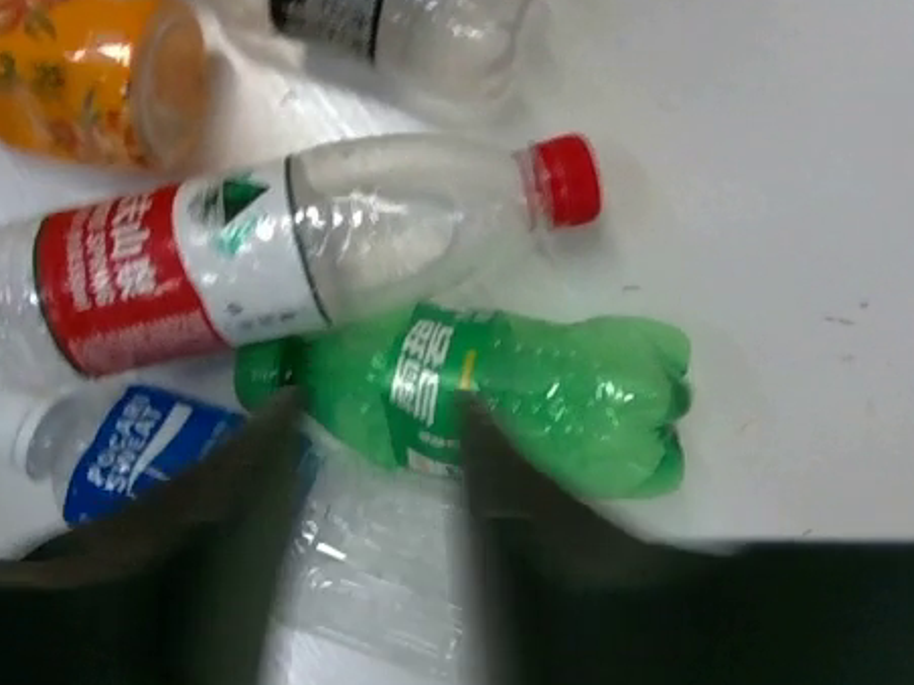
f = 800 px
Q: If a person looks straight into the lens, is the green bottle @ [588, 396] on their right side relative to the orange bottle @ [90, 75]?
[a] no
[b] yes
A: [a]
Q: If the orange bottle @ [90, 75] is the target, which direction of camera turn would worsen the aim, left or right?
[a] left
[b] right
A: [b]
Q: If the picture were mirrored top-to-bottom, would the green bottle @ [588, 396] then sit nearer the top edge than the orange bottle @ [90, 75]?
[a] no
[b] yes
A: [b]
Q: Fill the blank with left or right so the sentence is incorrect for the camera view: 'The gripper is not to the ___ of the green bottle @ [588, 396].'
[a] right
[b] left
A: [b]
